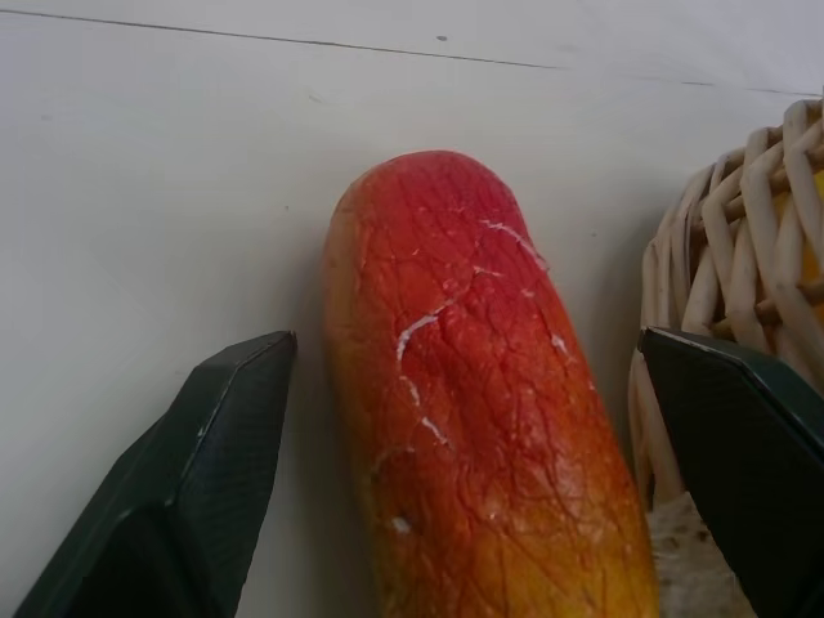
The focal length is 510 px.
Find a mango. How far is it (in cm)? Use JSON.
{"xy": [483, 413], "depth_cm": 7.1}
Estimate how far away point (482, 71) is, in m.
0.178
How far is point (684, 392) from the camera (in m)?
0.082
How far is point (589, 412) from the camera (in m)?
0.077
